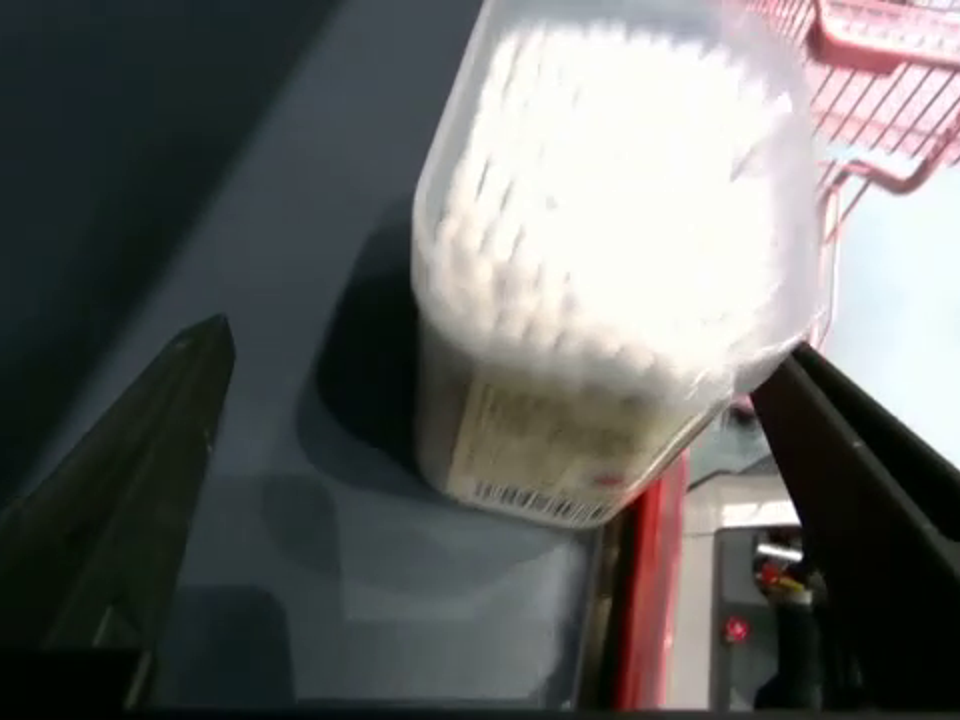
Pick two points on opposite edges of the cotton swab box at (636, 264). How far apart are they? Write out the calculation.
Real size ≈ 6.4 cm
Edges: (411, 264), (817, 264)
Apparent size = 817 − 411 = 406 px
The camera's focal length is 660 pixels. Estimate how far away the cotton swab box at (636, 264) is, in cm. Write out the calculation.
Depth = focal length × real size / apparent size = 660 × 6.4 / 406 = 10.4 cm
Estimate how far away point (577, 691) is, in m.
0.14
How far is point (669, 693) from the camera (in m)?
0.14
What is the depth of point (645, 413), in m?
0.10
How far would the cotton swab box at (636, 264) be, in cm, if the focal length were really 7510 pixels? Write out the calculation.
Depth = focal length × real size / apparent size = 7510 × 6.4 / 406 = 118.4 cm
